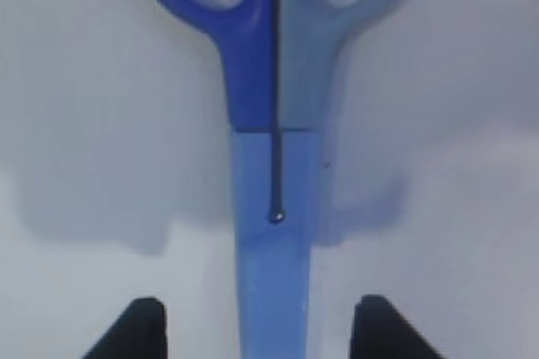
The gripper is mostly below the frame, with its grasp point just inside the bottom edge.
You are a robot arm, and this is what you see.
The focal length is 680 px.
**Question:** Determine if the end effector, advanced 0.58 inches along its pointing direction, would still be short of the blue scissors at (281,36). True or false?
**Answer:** true

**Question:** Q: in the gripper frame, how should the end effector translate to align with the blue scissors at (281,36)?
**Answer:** right by 0.2 inches and up by 1.9 inches

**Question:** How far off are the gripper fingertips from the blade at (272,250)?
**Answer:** 1.2 inches

